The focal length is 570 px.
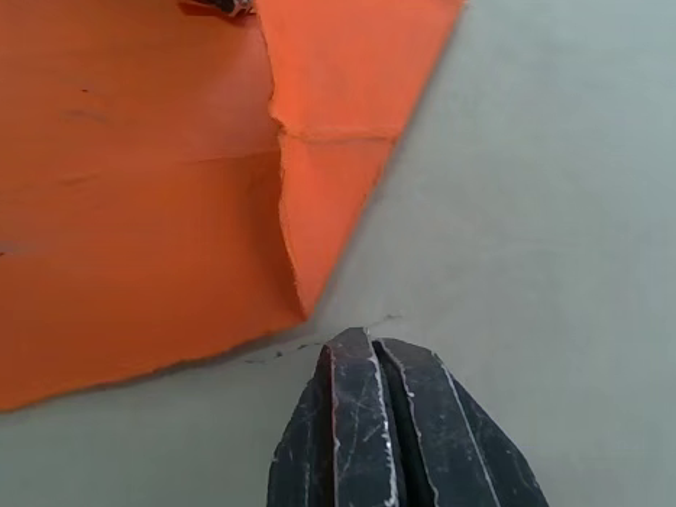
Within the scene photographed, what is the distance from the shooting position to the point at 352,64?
12.7 centimetres

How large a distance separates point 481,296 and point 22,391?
89mm

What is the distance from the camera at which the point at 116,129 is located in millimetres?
122

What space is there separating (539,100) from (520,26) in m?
0.02

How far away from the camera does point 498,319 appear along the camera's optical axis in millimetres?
117

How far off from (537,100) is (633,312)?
0.06m

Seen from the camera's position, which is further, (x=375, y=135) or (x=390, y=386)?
(x=375, y=135)

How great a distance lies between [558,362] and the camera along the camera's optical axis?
11.4cm

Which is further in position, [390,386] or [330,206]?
[330,206]

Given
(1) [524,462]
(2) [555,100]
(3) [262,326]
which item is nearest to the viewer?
(1) [524,462]

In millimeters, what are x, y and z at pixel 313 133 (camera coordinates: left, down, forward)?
(5, -24, 116)

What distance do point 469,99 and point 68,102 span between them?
0.304 ft

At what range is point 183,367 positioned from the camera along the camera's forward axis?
0.10 meters

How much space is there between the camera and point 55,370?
0.10 m

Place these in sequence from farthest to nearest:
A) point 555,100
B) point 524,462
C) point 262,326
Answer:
point 555,100, point 262,326, point 524,462

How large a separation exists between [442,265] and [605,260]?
0.126 feet

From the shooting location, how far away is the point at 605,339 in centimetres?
11.7

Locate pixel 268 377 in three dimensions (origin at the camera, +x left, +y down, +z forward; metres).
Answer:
(0.013, 0.023, 0.104)

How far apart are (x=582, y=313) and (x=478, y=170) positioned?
40 mm

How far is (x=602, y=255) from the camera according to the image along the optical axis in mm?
127

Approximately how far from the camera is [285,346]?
10.7cm

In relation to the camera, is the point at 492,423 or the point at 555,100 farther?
the point at 555,100

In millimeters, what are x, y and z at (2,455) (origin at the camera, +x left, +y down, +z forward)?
(56, 34, 92)
